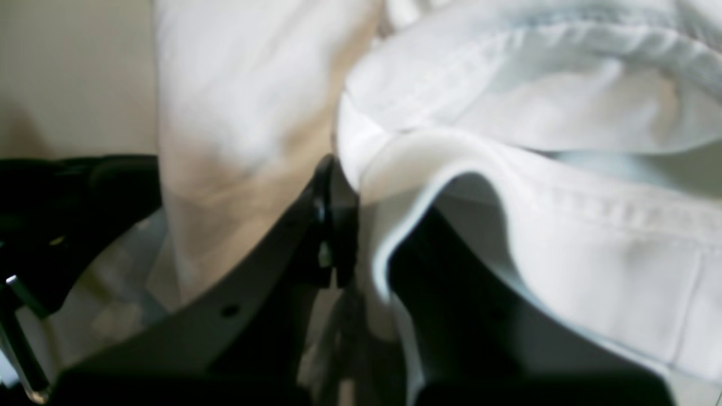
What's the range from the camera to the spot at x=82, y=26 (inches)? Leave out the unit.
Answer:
8.0
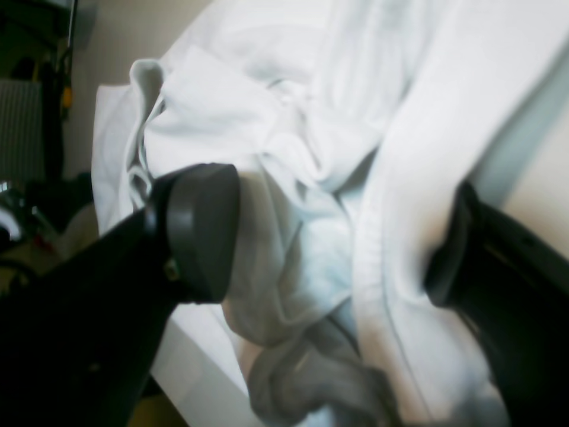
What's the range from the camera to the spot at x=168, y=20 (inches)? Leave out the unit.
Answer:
12.3
